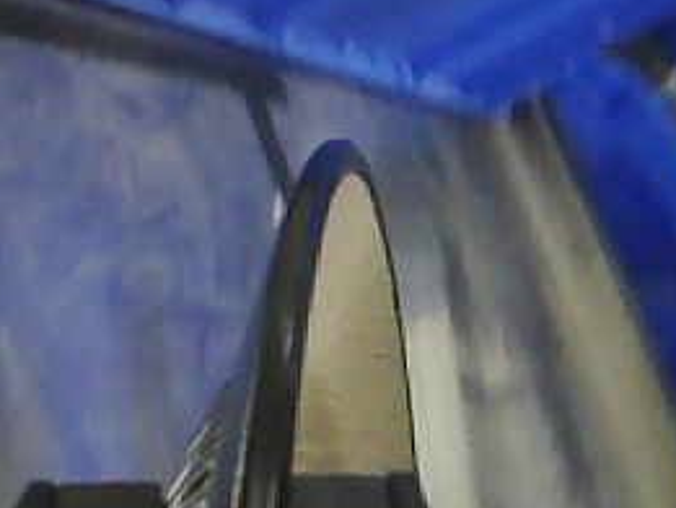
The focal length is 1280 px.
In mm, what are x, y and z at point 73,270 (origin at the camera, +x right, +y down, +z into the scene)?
(-77, 5, 368)

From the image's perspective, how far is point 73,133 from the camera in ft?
1.304

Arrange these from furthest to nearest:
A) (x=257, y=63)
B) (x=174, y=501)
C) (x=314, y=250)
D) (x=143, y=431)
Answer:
(x=257, y=63)
(x=143, y=431)
(x=314, y=250)
(x=174, y=501)

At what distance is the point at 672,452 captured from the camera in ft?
2.454

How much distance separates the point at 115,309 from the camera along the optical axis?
0.376m

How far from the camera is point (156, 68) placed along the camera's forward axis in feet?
1.493

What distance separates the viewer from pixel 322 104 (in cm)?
56.0

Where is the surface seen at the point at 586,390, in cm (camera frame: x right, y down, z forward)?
(12.8, 7.1, 68.1)

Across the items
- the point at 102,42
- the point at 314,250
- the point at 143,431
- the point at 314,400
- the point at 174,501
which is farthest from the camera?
the point at 102,42

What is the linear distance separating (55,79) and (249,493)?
31.5 cm

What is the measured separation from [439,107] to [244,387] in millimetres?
569

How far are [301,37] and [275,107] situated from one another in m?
0.038

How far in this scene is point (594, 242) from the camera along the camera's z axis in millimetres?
780

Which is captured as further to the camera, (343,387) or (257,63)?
(257,63)

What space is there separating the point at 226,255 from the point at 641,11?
1.064 ft

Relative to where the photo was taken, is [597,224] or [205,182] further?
[597,224]

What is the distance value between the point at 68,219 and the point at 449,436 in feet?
0.693

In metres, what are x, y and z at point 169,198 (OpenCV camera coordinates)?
(-0.057, -0.019, 0.428)

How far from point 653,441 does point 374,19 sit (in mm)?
317

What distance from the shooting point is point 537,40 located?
0.656m

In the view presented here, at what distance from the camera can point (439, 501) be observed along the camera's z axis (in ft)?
1.616

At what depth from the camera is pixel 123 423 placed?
356 millimetres

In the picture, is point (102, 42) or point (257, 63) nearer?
point (102, 42)
